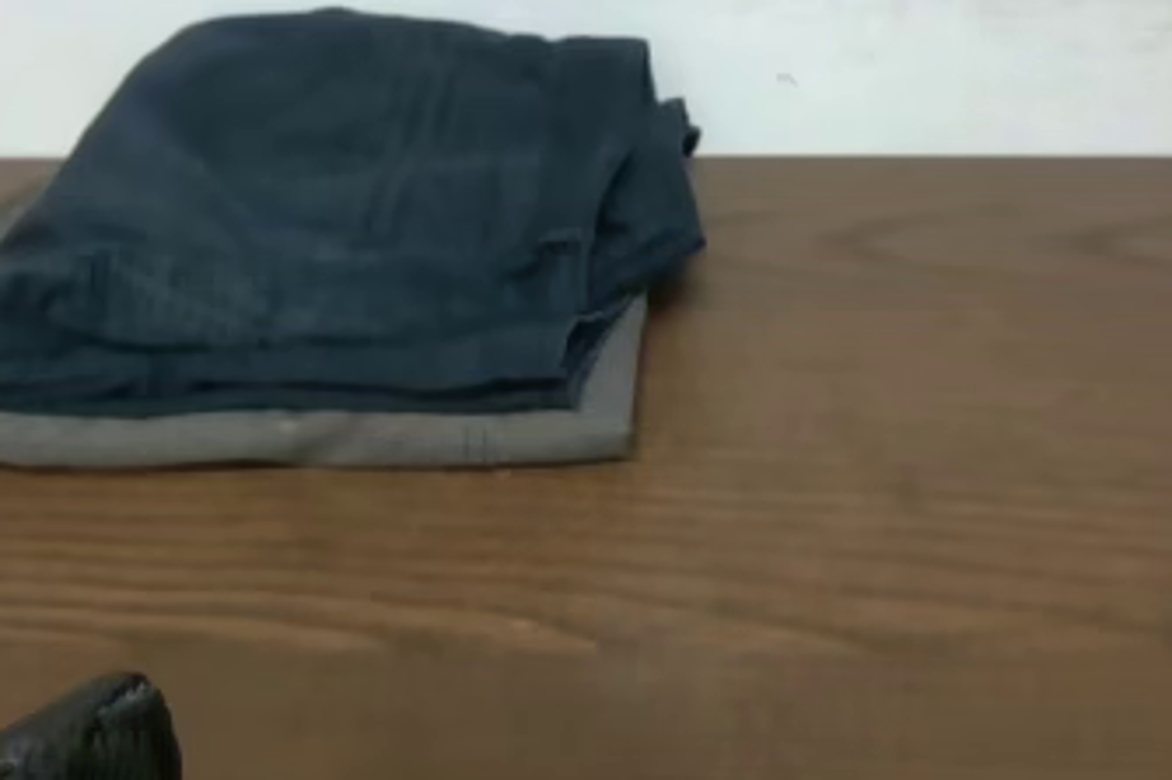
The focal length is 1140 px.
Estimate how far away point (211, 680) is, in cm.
31.1
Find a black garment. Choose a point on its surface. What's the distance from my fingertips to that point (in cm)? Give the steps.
Where the fingertips would meet: at (703, 729), depth ~ 9.5 cm
Black garment: at (362, 215), depth ~ 45.2 cm
Ahead = object depth - fingertip depth = 45.2 - 9.5 = 35.7 cm
Right of the fingertips ~ -13.9 cm
Down from the fingertips ~ -7.8 cm
Straight-line distance = sqrt(ahead**2 + right**2 + down**2) = sqrt(35.7**2 + (-13.9)**2 + (-7.8)**2) = 39.1 cm
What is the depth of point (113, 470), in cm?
38.8
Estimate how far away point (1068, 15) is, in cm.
57.4
